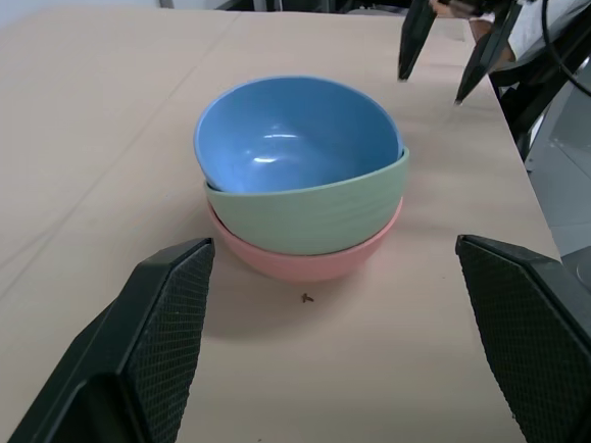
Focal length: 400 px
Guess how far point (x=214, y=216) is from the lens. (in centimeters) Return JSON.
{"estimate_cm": 26.3}
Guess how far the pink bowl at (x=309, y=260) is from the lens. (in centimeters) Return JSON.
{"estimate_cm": 23.8}
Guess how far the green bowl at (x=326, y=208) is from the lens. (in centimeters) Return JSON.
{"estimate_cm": 21.2}
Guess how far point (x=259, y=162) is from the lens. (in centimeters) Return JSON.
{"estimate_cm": 31.8}
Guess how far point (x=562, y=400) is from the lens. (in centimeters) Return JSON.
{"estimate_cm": 6.3}
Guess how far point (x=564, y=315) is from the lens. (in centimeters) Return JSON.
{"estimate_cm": 6.4}
